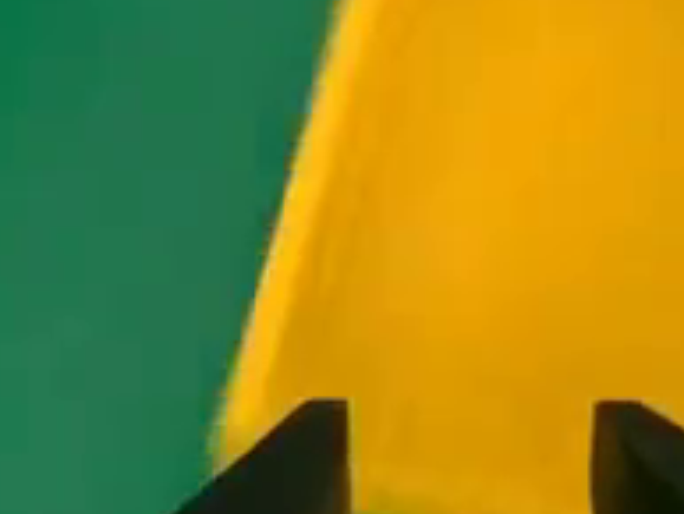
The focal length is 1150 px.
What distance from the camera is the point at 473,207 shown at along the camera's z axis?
25.5 cm

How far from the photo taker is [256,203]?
259 mm

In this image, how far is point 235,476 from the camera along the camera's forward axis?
8.6cm

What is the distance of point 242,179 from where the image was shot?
260 mm

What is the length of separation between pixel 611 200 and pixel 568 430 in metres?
0.053

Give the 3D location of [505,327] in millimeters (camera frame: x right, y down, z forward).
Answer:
(36, 16, 251)

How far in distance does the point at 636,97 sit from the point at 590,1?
0.025 meters

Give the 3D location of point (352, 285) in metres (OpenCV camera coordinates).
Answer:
(0.002, 0.006, 0.251)

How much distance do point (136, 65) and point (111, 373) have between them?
0.229 feet

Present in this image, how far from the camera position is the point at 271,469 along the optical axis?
3.43 inches

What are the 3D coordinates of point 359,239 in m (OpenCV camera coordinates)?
(0.004, -0.004, 0.253)

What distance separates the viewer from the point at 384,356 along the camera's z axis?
9.80 inches

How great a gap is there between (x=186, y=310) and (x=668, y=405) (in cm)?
10.8

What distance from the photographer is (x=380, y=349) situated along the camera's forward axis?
0.249m

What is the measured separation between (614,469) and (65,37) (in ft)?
0.647

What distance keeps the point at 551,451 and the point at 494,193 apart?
5.8cm

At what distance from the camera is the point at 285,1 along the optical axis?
0.267 metres

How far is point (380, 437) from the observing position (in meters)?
0.246
